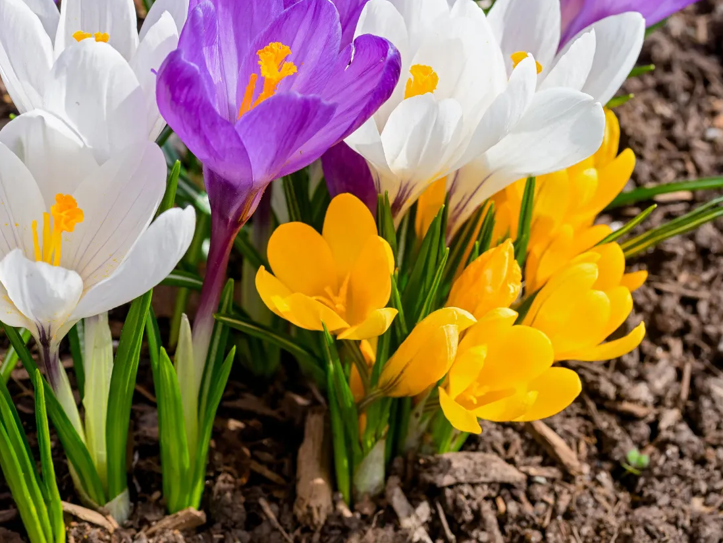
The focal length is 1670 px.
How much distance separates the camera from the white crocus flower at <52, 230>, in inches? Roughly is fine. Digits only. 12
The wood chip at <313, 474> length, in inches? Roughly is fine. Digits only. 1
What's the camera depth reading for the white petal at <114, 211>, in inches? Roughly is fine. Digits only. 12
